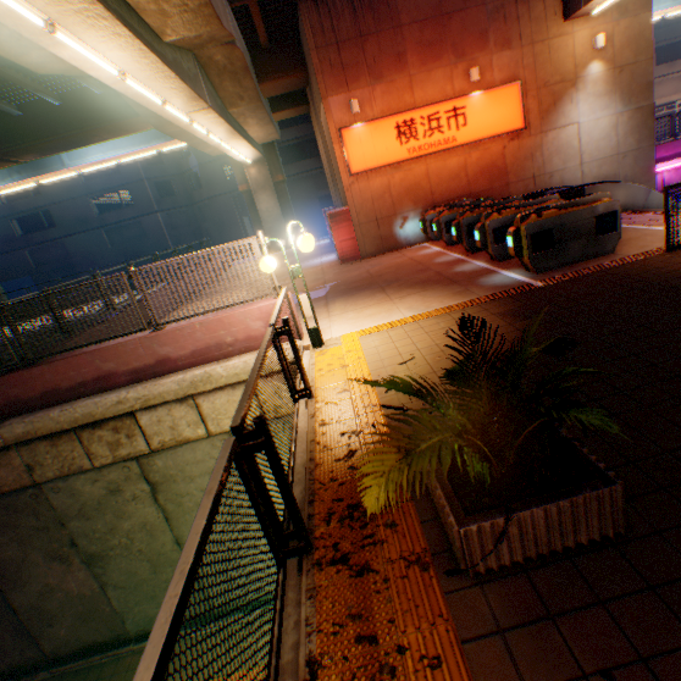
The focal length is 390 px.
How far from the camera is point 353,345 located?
22.4 ft

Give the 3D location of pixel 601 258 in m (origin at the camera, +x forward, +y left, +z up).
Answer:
(7.71, -5.32, 1.69)

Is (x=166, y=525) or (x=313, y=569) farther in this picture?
(x=166, y=525)

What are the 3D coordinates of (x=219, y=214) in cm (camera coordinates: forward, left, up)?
(3747, 1165, 1226)

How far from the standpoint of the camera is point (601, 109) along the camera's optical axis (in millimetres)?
13975

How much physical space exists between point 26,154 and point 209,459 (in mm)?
17606

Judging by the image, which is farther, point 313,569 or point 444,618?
point 313,569

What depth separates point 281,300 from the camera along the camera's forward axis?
6360 mm

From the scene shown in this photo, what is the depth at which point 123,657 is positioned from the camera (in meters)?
9.77

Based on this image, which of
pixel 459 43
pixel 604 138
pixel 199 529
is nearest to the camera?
pixel 199 529

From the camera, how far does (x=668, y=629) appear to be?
2022 mm

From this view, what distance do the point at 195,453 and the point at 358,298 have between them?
5.08m

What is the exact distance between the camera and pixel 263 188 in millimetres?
26519

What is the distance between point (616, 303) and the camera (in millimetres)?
5617

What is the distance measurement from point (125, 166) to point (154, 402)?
36501 mm

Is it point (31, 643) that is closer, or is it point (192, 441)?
point (192, 441)

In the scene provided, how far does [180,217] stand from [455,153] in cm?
3242

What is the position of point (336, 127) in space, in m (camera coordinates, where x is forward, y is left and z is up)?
(13.69, 0.14, 7.69)

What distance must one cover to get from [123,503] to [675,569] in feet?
30.9

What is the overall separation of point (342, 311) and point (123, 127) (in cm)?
1503

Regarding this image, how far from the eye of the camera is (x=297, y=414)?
5.08 meters

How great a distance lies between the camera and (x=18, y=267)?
125ft

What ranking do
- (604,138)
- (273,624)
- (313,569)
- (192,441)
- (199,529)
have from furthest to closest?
(604,138), (192,441), (313,569), (273,624), (199,529)
